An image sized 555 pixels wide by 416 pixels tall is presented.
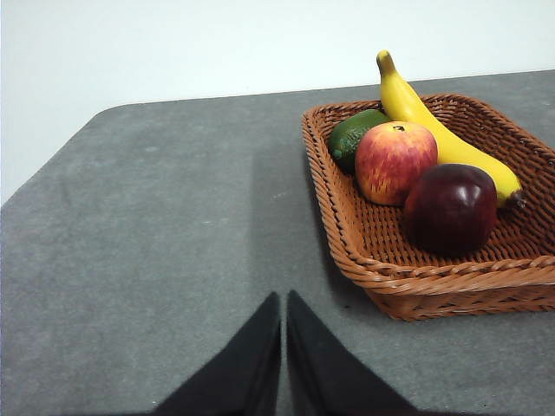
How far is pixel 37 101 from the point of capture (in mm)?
681

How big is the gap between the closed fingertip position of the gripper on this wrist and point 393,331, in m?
0.155

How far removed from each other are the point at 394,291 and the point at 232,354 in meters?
0.142

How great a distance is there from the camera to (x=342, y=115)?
0.441 m

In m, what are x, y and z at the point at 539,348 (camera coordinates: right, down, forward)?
(0.153, 0.084, 0.237)

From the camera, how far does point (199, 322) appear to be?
0.268 m

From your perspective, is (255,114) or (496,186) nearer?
(496,186)

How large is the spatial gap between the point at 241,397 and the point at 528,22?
32.44 inches

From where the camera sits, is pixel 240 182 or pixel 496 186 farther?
pixel 240 182

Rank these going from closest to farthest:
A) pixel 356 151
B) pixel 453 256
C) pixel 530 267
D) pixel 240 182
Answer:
pixel 530 267, pixel 453 256, pixel 356 151, pixel 240 182

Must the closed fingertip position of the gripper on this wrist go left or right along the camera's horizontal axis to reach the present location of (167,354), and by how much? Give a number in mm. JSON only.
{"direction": "left", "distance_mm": 74}

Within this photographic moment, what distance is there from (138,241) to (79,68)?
457mm

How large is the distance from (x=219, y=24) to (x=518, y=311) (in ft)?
1.928

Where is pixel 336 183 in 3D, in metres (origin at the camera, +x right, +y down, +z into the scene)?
(0.045, -0.022, 0.336)

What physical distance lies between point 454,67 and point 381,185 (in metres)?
0.500

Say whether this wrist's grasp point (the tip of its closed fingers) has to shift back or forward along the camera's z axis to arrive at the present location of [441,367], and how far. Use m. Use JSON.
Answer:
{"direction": "forward", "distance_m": 0.106}

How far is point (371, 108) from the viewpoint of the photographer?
43.9 cm

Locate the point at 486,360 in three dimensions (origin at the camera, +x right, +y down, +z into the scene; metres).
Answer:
(0.118, 0.089, 0.232)

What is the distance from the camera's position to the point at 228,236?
35.0 centimetres

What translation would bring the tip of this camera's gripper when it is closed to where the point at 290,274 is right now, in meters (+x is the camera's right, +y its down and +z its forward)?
(0.004, 0.021, 0.180)

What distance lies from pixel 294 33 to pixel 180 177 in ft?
1.159

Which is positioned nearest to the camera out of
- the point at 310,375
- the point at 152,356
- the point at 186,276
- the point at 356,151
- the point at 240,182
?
the point at 310,375

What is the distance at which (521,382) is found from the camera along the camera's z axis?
8.62 inches

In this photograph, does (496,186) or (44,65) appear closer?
(496,186)

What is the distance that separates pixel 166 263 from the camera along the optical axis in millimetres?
323

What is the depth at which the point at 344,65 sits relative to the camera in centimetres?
69.3

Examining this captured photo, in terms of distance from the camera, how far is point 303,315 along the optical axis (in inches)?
4.08
